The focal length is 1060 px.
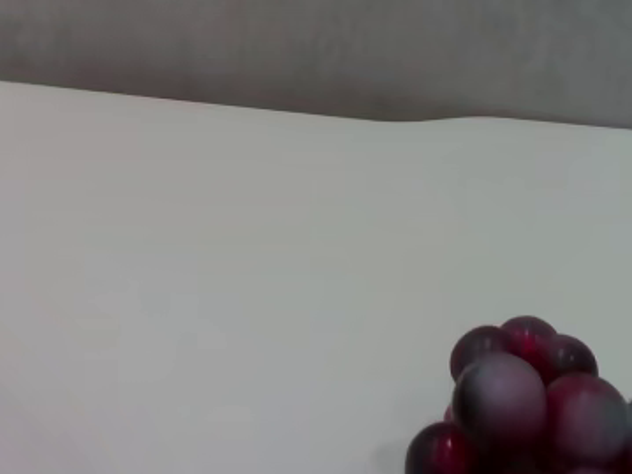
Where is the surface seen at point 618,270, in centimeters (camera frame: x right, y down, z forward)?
(11.7, 1.3, 41.2)

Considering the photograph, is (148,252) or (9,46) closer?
(148,252)

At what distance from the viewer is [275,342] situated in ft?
1.191

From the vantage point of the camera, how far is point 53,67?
633 mm

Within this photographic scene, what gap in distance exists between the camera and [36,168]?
0.497 m

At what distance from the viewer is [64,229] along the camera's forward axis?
0.439m

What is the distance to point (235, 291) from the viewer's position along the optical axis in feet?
1.292

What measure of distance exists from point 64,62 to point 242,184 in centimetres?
20.1

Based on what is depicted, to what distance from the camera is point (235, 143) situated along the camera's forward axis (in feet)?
1.730

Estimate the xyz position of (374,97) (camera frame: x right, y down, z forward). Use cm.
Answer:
(3.2, -7.5, 58.0)

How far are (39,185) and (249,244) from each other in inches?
4.36

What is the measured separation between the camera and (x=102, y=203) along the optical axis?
46.3cm

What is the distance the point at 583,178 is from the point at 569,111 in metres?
0.072

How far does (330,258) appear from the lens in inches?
16.49

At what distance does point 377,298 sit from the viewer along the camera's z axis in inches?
15.38

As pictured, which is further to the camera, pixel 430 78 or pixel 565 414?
pixel 430 78

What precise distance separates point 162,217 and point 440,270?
0.399 ft

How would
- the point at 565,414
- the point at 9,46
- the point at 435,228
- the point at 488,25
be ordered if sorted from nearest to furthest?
the point at 565,414 → the point at 435,228 → the point at 488,25 → the point at 9,46

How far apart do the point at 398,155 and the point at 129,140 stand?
134 millimetres

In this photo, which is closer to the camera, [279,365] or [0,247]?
[279,365]

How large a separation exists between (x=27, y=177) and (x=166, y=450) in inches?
8.51

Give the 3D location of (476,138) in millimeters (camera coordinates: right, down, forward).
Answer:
(81, -50, 537)

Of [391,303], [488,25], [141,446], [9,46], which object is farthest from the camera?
[9,46]
